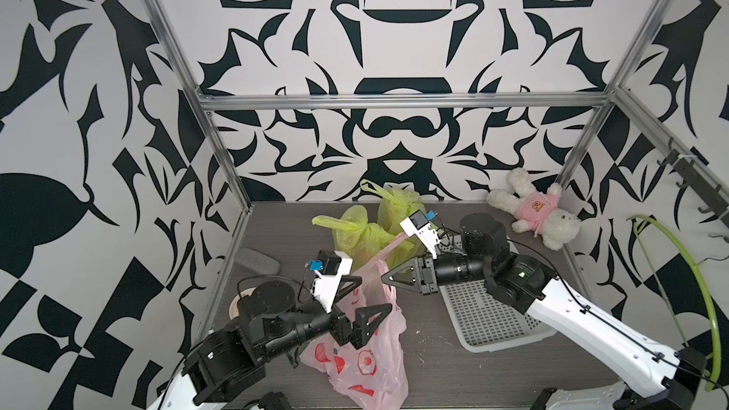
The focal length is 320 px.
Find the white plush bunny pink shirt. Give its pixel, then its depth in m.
(541, 214), 1.089 m
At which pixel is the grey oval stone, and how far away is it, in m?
(266, 266), 1.008 m
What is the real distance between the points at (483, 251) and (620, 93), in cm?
74.8
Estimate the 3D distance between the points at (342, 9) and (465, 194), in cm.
74.2
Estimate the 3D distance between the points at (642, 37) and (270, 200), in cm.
122.3
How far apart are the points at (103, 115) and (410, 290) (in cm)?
69.6
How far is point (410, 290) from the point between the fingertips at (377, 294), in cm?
6.1
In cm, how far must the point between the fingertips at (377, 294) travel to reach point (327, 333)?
11.7
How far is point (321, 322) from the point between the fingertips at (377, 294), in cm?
12.0
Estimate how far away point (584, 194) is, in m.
1.080
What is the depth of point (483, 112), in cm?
99.6
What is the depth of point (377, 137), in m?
1.064
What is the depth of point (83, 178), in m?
0.597
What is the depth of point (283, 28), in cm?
80.7
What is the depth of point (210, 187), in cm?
104.3
